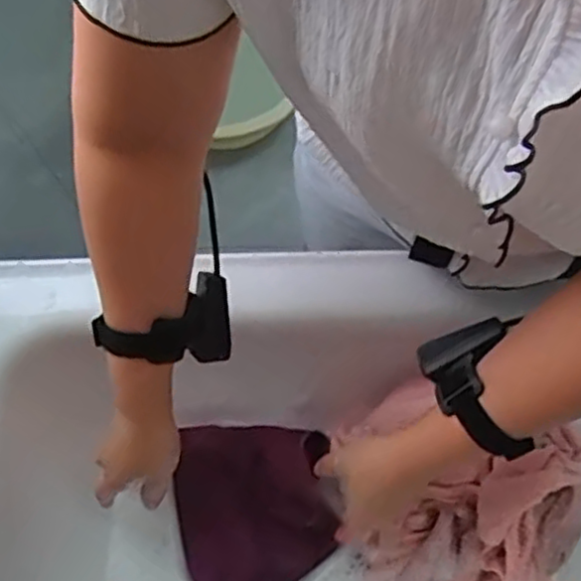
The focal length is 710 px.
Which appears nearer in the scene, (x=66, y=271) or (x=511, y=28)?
(x=511, y=28)

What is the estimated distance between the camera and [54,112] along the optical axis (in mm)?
1169

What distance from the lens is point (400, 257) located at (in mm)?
626

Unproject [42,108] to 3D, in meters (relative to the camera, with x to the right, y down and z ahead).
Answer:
(-0.401, -0.293, 1.149)

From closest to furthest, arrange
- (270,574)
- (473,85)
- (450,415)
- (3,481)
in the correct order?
(473,85)
(450,415)
(3,481)
(270,574)

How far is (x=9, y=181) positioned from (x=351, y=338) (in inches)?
24.75

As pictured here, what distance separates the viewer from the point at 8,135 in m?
1.041

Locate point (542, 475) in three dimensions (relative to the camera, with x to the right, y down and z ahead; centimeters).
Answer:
(20.5, 15.0, 57.1)

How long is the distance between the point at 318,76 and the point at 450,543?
17.73 inches

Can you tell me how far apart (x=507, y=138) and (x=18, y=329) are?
18.77 inches

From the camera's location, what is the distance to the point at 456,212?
0.414m

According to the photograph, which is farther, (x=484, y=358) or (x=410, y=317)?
(x=410, y=317)

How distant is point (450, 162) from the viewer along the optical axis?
0.350m

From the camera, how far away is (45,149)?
1.132m

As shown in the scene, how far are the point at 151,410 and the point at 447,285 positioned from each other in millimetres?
274

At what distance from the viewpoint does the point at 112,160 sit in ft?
1.420

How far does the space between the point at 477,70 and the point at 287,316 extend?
0.381 m

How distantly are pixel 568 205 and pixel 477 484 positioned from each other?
0.368m

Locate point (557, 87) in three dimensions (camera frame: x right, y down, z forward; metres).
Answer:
(0.094, -0.071, 0.253)

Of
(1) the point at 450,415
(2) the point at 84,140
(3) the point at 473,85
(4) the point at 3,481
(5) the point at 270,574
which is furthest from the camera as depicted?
(5) the point at 270,574

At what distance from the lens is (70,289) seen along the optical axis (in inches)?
25.12

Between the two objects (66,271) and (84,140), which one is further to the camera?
(66,271)

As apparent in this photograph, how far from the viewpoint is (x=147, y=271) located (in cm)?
47.6
